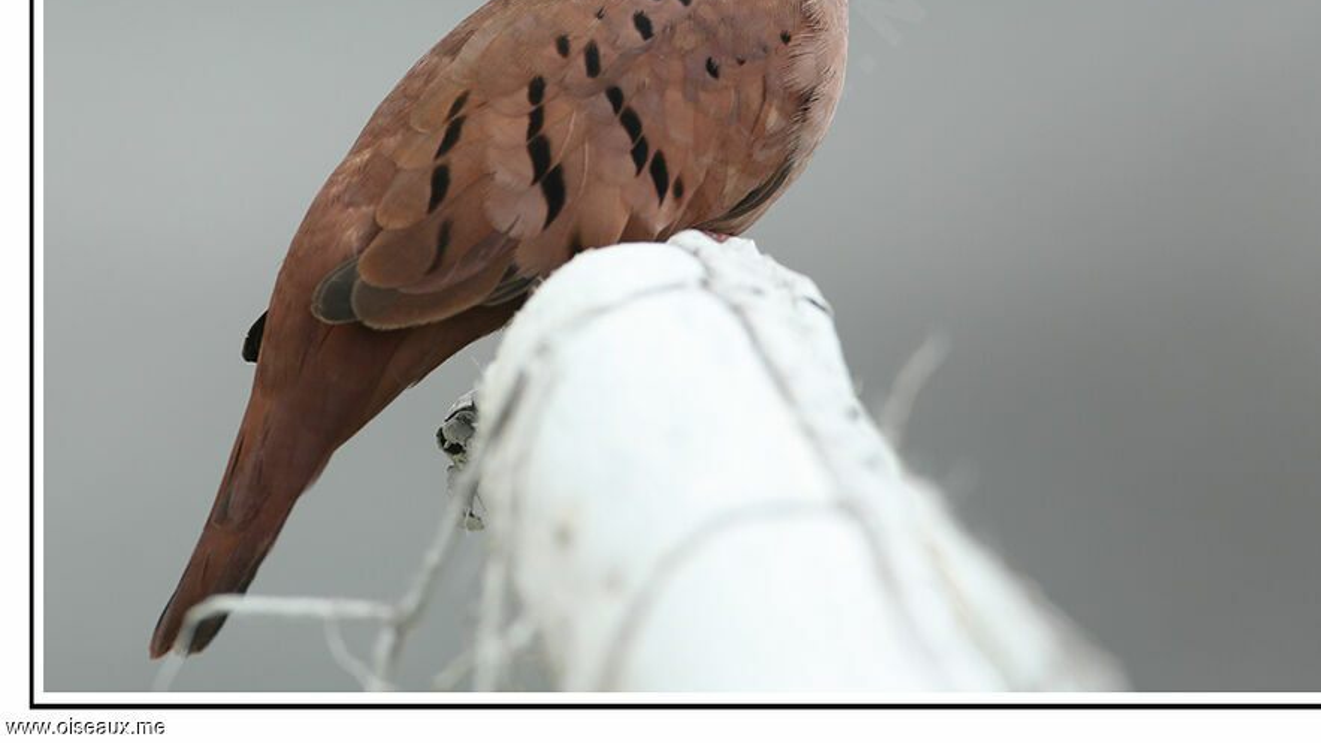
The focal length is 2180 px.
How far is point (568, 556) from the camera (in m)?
0.251
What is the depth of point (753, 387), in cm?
26.2
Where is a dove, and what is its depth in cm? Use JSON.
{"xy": [564, 112], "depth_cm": 34.5}
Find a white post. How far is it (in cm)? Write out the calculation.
Pixel: (726, 504)
Edges: (493, 362), (1112, 688)
Apparent size = sqrt((1112 - 493)^2 + (688 - 362)^2) = 700 px
True size: about 8.1 cm
Distance = focal length * true size / apparent size = 2180 * 8.1 / 700 = 25.2 cm
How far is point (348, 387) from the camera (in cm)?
33.2
